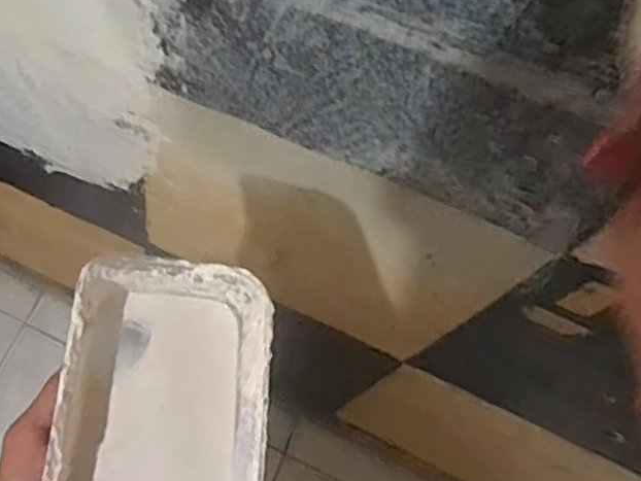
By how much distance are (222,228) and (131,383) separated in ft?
1.41

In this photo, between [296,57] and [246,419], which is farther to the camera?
[296,57]

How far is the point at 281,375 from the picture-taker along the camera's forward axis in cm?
136.5

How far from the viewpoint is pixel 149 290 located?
0.44 m

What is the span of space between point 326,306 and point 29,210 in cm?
77.7

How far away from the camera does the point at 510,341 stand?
0.79 metres

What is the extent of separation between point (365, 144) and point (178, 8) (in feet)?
0.62

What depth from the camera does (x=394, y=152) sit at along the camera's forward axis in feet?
1.88

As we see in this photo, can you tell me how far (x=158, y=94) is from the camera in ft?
2.02

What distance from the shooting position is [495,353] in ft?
2.67

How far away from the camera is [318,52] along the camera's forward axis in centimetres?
49.8

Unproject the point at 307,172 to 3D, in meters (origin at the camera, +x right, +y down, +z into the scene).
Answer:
(-0.017, -0.070, 0.682)

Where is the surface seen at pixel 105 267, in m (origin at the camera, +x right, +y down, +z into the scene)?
(-0.133, 0.016, 0.401)

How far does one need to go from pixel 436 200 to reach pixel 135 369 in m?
0.31

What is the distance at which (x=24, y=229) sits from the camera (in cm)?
135.2

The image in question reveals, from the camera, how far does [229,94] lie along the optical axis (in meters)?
0.58

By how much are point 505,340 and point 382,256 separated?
17.0cm

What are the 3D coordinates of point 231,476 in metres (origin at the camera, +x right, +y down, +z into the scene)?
(-0.056, 0.140, 0.413)

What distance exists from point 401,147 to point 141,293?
9.72 inches
